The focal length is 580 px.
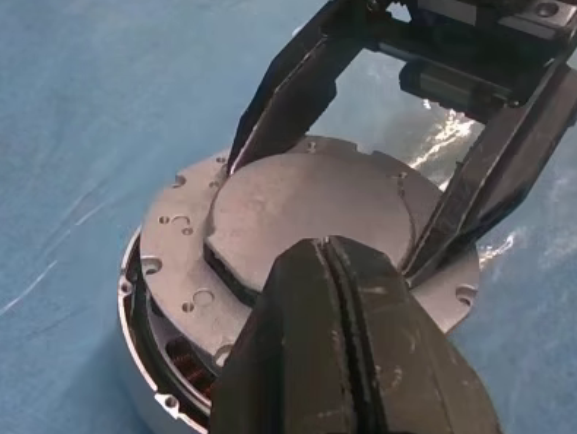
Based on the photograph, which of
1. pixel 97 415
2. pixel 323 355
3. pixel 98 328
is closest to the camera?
pixel 323 355

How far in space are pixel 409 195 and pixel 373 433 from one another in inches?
4.14

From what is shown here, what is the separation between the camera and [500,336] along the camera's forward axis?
0.21 meters

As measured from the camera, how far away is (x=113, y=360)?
0.18 meters

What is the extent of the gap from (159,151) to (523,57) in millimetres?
154

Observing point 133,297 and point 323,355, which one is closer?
point 323,355

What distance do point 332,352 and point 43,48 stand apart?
0.962 ft

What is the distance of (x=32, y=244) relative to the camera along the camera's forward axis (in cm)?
21.1

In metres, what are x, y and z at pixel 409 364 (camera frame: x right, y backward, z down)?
(0.014, -0.067, 0.017)

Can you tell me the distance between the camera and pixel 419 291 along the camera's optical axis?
14.1 cm

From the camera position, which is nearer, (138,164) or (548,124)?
(548,124)

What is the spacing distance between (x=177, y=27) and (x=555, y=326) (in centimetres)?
25.5

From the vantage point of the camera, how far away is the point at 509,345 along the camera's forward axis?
0.669 feet

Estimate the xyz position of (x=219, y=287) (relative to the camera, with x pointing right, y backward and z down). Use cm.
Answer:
(-1.7, -14.3, 1.8)

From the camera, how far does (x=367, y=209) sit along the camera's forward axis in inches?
5.94

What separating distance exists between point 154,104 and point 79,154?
0.05 metres

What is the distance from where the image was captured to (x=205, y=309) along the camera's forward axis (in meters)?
0.14

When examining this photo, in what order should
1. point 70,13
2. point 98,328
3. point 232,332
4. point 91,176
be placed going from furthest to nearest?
point 70,13
point 91,176
point 98,328
point 232,332

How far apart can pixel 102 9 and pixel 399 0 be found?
231 millimetres

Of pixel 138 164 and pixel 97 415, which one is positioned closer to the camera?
pixel 97 415

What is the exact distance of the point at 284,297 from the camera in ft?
0.25

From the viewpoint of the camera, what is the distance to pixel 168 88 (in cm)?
29.0

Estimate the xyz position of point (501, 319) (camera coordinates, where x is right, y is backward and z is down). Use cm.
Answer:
(7.7, -21.2, 3.7)
